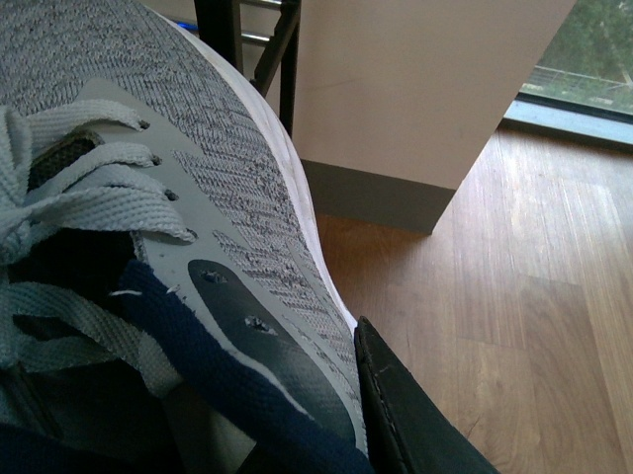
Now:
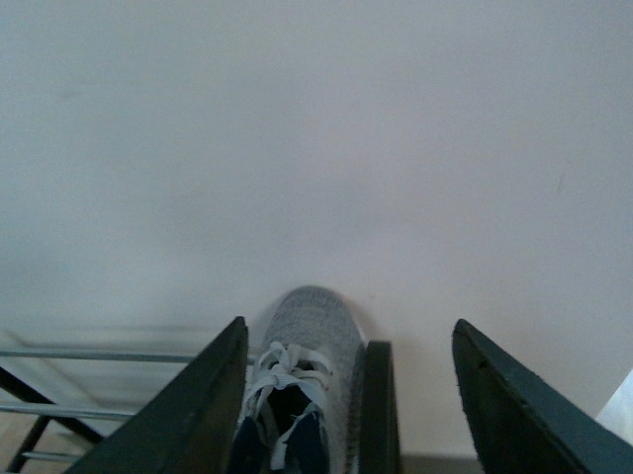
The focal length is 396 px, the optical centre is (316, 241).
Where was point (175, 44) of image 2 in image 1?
out of view
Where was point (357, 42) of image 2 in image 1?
out of view
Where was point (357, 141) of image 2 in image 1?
out of view
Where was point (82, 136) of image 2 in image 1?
out of view
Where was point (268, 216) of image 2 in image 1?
out of view
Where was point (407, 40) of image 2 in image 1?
out of view
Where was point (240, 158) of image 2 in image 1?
out of view
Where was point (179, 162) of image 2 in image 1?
out of view
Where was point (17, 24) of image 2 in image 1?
out of view
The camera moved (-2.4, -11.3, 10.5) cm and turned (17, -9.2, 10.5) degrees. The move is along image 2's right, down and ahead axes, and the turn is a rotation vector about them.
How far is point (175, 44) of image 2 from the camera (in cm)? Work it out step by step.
In image 1: out of view, so can't triangulate
Depth by eye ≈ 23.1 cm
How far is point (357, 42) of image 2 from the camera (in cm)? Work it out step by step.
In image 1: out of view, so can't triangulate
Depth by eye ≈ 22.0 cm
